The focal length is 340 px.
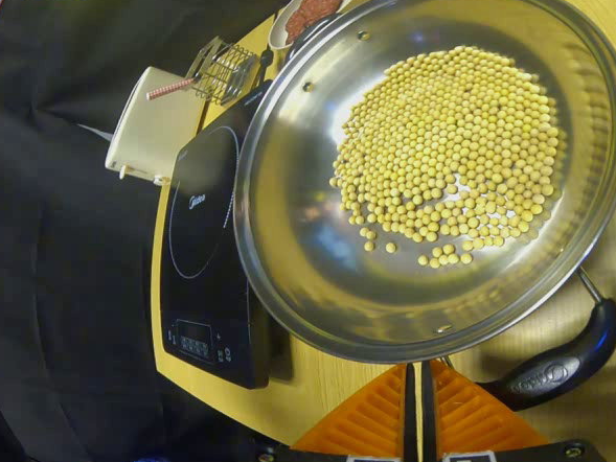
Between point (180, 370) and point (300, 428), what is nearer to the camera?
point (300, 428)

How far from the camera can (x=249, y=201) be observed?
26.4 cm

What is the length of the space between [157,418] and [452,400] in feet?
3.995

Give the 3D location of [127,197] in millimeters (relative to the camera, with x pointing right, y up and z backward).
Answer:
(-590, 114, -964)

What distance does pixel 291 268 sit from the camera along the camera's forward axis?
0.236 m

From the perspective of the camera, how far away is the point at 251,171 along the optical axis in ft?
0.898

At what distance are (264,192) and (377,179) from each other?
9.3 cm

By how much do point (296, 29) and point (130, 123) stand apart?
0.340m

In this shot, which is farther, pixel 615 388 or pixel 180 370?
pixel 180 370

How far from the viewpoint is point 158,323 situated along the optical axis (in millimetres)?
660

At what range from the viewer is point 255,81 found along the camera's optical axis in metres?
0.502

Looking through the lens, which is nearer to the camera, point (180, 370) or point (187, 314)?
point (187, 314)

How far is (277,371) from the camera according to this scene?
32.0cm

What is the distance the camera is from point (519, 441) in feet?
0.211

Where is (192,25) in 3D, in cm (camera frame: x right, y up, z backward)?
(-29.7, 49.2, -58.7)

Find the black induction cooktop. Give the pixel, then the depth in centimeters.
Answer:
(202, 250), 36.8 centimeters

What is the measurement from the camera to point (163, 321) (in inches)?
17.61

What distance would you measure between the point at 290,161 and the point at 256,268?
0.107 metres

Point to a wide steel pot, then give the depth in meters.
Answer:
[322,260], 0.238 meters
